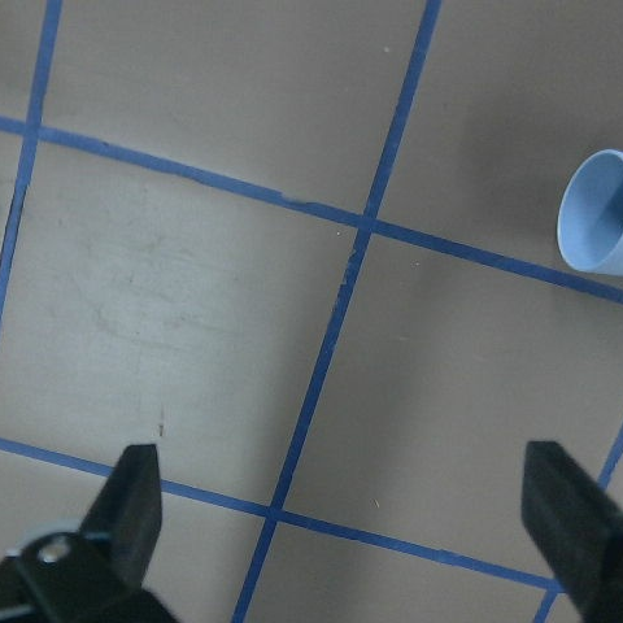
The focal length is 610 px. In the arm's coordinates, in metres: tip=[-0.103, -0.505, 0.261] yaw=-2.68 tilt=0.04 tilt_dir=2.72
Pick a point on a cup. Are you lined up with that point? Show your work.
Cup: at (621, 195)
Going straight down, the gripper lands at: (309, 269)
Gap right in the image: about 0.214 m
Gap up in the image: about 0.049 m
Image right, in the arm's axes = (cos(yaw), sin(yaw)) = (cos(-2.68), sin(-2.68)) = (-0.895, -0.445)
Image up, in the arm's axes = (-sin(yaw), cos(yaw)) = (0.445, -0.895)
Move = gap right * image right + gap up * image up = 0.214 * (-0.895, -0.445) + 0.049 * (0.445, -0.895) = (-0.170, -0.139) m
Goal = tip + move = (-0.103, -0.505) + (-0.170, -0.139) = (-0.273, -0.644) m
Distance to move = sqrt((-0.170)^2 + (-0.139)^2) = 0.220 m
Lined up (within 0.02 m)? 0.220 >= 0.02, so no
